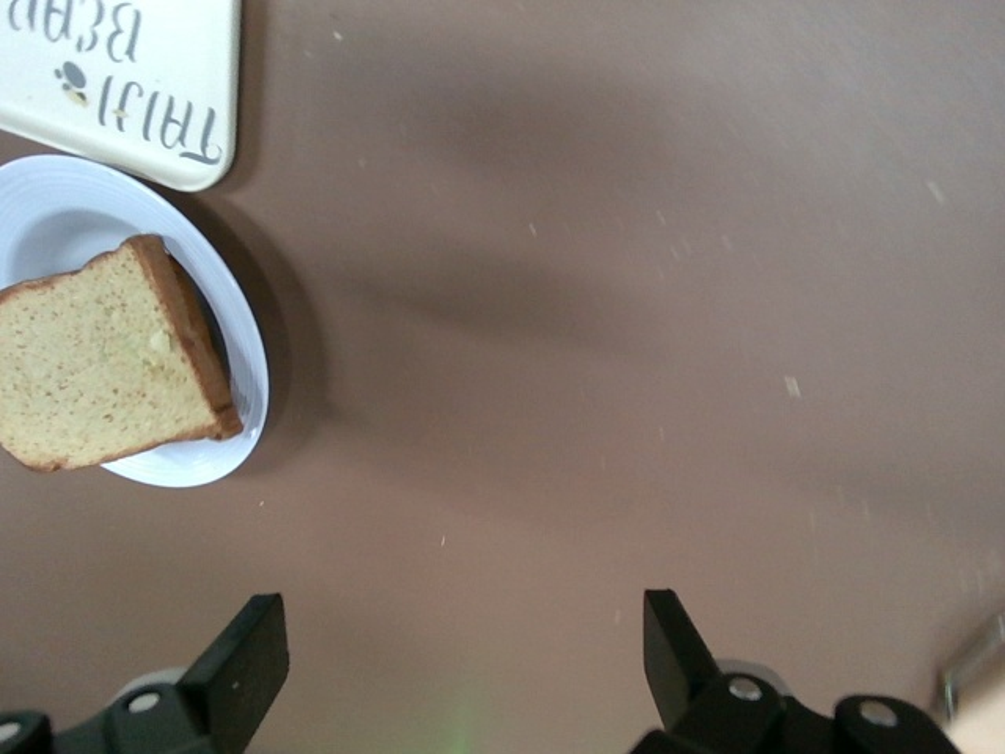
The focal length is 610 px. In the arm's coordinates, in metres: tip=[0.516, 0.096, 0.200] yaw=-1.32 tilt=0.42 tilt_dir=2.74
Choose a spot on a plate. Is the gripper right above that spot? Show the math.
Plate: at (68, 208)
Going straight down, the gripper lands at: (575, 335)
Error right in the image ≈ -0.300 m
Error up in the image ≈ 0.066 m
Image right, in the arm's axes = (cos(yaw), sin(yaw)) = (cos(-1.32), sin(-1.32)) = (0.248, -0.969)
Image up, in the arm's axes = (-sin(yaw), cos(yaw)) = (0.969, 0.248)
Move = error right × image right + error up × image up = -0.300 × (0.248, -0.969) + 0.066 × (0.969, 0.248) = (-0.010, 0.307) m
Goal = tip + move = (0.516, 0.096) + (-0.010, 0.307) = (0.506, 0.403) m
Distance to move = √((-0.010)² + 0.307²) = 0.307 m
Lined up (within 0.02 m)? 0.307 ≥ 0.02, so no
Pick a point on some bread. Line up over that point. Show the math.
Bread: at (113, 376)
Going straight down, the gripper lands at: (575, 335)
Error right in the image ≈ -0.256 m
Error up in the image ≈ -0.021 m
Image right, in the arm's axes = (cos(yaw), sin(yaw)) = (cos(-1.32), sin(-1.32)) = (0.248, -0.969)
Image up, in the arm's axes = (-sin(yaw), cos(yaw)) = (0.969, 0.248)
Move = error right × image right + error up × image up = -0.256 × (0.248, -0.969) + (-0.021) × (0.969, 0.248) = (-0.084, 0.243) m
Goal = tip + move = (0.516, 0.096) + (-0.084, 0.243) = (0.432, 0.339) m
Distance to move = √((-0.084)² + 0.243²) = 0.257 m
Lined up before moving (within 0.02 m)? 0.257 ≥ 0.02, so no
